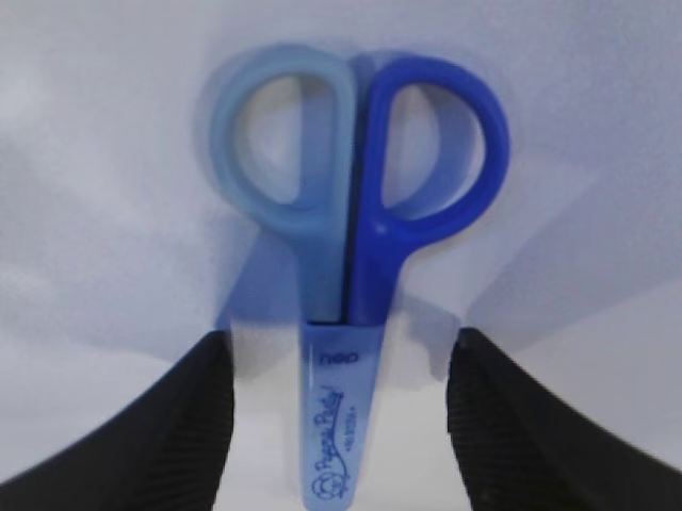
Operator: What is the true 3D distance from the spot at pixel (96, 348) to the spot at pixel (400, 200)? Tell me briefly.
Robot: Best guess: 3.1 inches.
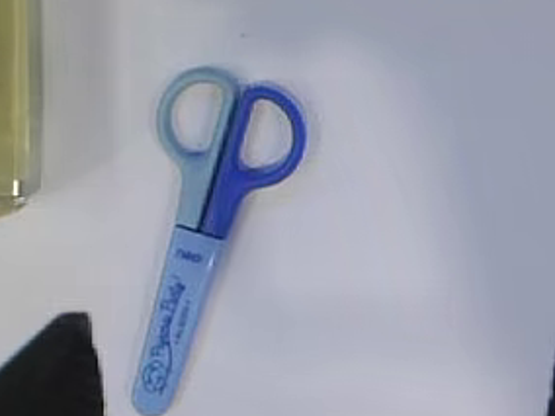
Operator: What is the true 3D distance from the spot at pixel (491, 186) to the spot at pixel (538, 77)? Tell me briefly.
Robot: Best guess: 1.6 inches.
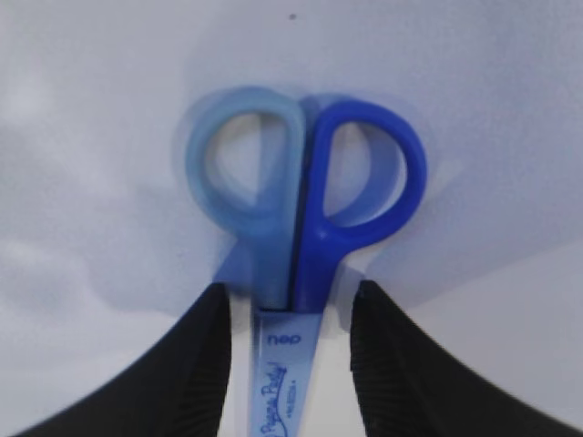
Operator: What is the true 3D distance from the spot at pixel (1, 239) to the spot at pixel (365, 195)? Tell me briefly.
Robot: Best guess: 3.5 inches.
